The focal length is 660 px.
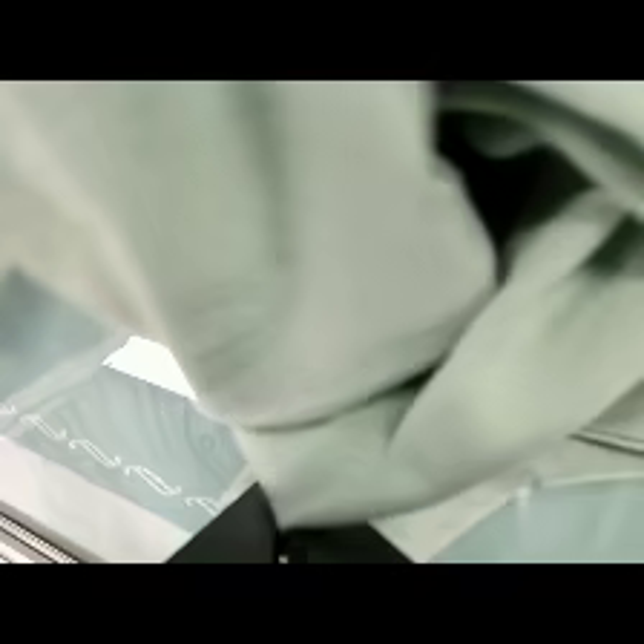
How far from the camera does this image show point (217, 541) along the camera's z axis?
140mm
